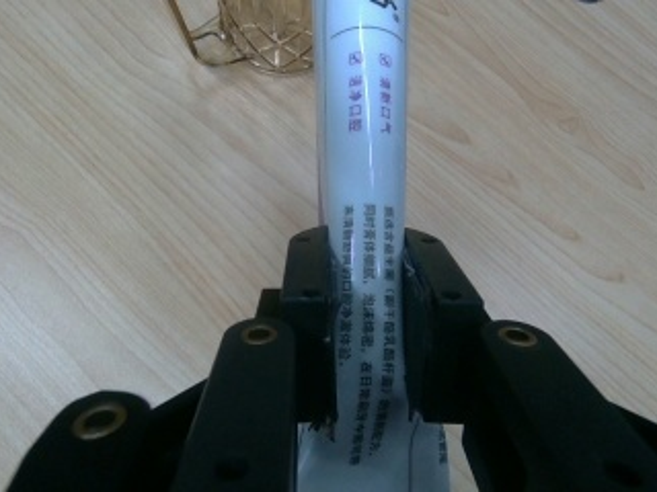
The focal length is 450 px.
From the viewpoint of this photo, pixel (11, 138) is 23.0 cm away.
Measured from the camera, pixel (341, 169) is 9.6 cm away.
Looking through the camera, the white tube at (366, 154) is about 9.5 cm away.
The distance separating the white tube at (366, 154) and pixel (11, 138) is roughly 22.5 cm.
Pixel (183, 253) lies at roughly 22.7 cm from the camera.
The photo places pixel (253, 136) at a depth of 24.9 cm.
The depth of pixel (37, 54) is 24.5 cm.
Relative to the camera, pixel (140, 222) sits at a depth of 22.8 cm.
